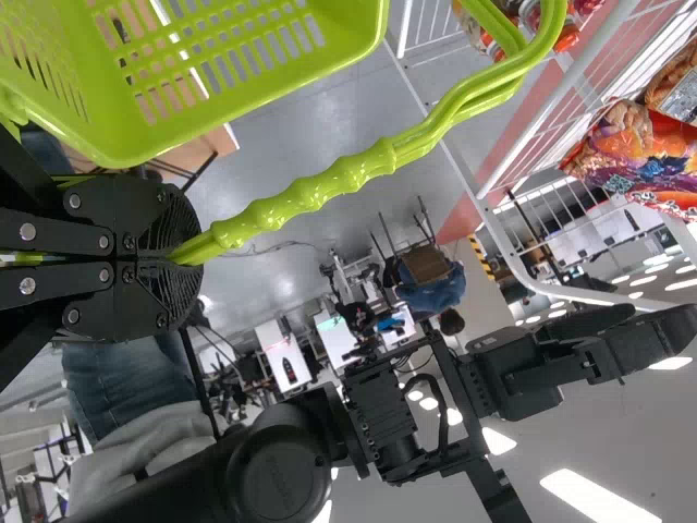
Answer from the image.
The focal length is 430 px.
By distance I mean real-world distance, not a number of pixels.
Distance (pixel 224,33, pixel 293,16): 5 centimetres.
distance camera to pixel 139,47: 31 centimetres.
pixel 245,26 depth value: 31 centimetres.
